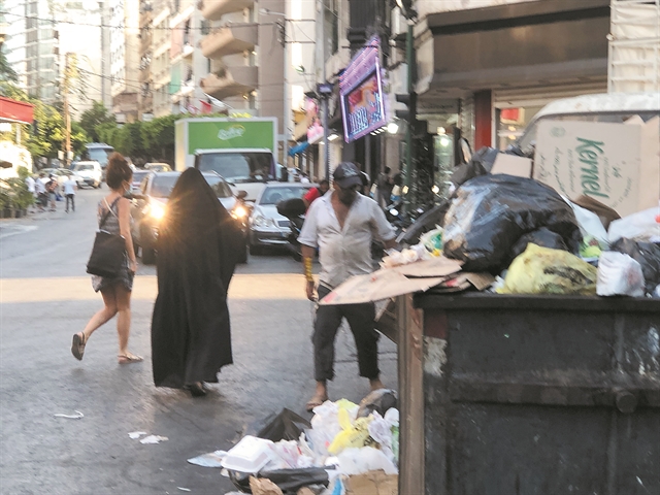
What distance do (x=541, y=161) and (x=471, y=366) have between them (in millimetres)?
1724

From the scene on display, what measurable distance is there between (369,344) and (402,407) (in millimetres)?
3132

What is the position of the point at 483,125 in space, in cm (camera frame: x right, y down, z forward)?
(290, -231, 1725)

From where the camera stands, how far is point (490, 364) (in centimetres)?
293

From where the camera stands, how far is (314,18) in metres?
43.3

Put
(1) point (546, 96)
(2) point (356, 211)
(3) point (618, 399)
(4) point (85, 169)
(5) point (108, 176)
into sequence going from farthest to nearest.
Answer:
1. (4) point (85, 169)
2. (1) point (546, 96)
3. (5) point (108, 176)
4. (2) point (356, 211)
5. (3) point (618, 399)

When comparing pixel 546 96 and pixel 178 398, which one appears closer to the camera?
pixel 178 398

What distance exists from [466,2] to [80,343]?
1081 centimetres

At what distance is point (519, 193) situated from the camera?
3.36 m

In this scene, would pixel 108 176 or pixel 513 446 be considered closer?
pixel 513 446

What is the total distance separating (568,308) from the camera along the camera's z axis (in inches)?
113

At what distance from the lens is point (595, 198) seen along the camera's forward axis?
414 centimetres

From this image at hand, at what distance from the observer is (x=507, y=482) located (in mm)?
2955

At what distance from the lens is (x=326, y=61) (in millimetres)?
36844

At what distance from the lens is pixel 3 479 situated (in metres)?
5.25

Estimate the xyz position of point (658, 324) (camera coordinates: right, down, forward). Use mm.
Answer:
(1016, 238, 2818)

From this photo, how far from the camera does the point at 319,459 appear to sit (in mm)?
4984

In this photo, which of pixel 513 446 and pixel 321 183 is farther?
pixel 321 183

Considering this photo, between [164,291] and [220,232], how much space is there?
25.4 inches

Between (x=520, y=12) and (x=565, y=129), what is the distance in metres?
12.2

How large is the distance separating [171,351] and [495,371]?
465 centimetres

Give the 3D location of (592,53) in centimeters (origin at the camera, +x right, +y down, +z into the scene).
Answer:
(438, -324, 1520)

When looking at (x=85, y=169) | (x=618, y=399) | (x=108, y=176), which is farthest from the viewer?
(x=85, y=169)
